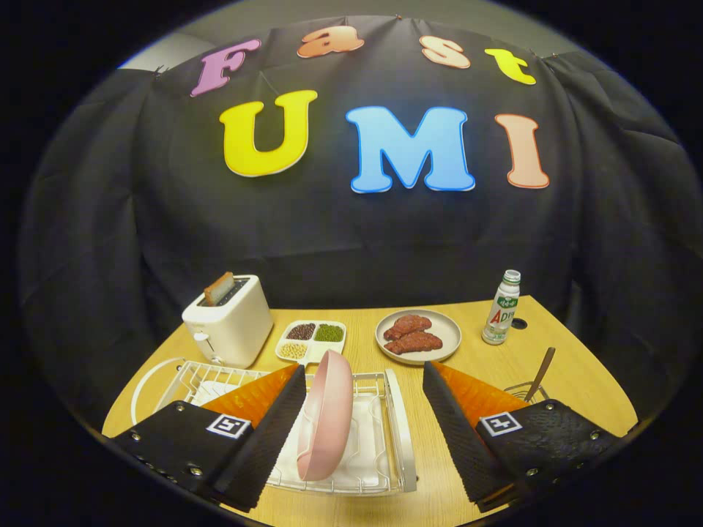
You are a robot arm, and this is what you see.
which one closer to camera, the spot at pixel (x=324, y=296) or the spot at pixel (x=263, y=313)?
the spot at pixel (x=263, y=313)
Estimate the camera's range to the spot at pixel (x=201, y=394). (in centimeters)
33.5 cm
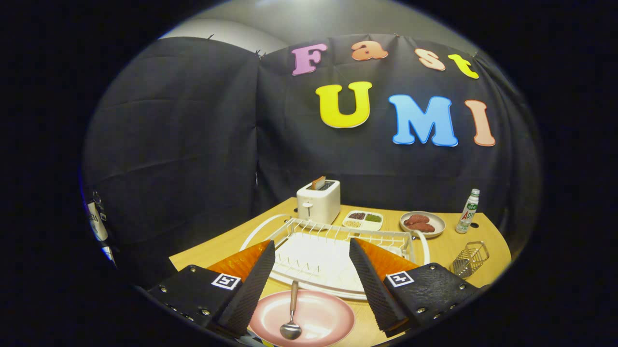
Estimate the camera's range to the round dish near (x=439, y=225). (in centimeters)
46.4 cm
